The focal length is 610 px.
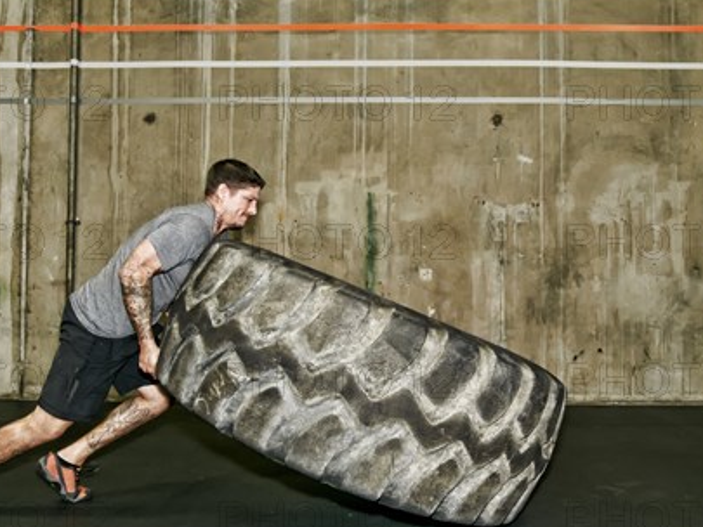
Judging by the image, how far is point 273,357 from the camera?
1.69m

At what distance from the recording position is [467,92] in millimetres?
3924

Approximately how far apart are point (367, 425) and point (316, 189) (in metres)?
2.50

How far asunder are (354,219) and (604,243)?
1595 millimetres

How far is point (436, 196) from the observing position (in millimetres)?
3885

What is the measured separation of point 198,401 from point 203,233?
0.58 metres

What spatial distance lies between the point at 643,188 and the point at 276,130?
7.78 feet

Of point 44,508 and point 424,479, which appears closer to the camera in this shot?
point 424,479

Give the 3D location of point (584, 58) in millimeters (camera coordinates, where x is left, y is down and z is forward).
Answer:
(-1493, -1316, 3881)

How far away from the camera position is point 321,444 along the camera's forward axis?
1.64 m

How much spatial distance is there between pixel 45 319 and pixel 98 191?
0.88 metres

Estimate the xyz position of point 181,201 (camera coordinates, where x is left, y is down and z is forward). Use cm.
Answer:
(109, -39, 401)

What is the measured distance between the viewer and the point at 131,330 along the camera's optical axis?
217 cm

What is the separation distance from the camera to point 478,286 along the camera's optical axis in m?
3.82

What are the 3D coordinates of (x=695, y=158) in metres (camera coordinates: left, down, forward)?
(-2.20, -0.67, 3.80)

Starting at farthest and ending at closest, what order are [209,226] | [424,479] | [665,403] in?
[665,403] > [209,226] > [424,479]

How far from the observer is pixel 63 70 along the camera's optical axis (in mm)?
4140

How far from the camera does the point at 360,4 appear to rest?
404 centimetres

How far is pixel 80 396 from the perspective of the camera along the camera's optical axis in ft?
6.96

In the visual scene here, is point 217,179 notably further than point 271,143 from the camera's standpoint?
No

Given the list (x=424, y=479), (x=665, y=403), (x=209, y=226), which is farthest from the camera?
(x=665, y=403)

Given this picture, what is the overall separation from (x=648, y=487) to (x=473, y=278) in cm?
180

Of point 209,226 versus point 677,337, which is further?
point 677,337
